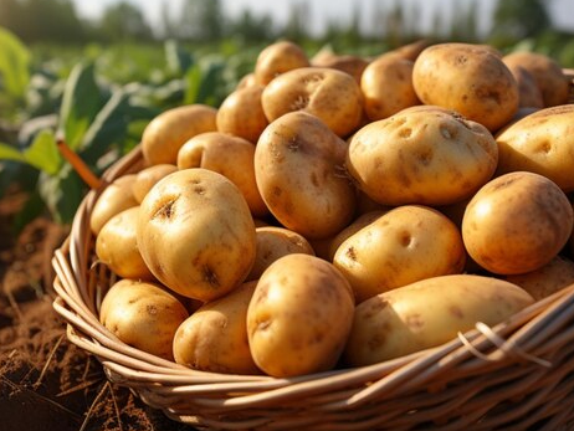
Depth to the potato near (429, 314), please. Answer in mm.
Approximately 379 millimeters.
How far is the potato near (429, 314) away from the point at (362, 170) (mm)?
The distance is about 120 millimeters.
For this image, determine the depth of the point at (348, 106). Answer in mm.
529 millimeters or so.
How far into the scene is the point at (124, 326), counting from the camera (mm)?
The point at (124, 326) sits about 441 millimeters away.
i need the depth for the point at (362, 170)
Answer in mm.
Looks like 465 millimeters.
How far into the scene is the point at (291, 95), counting from the camera (mm)?
Estimated at 530 millimeters.
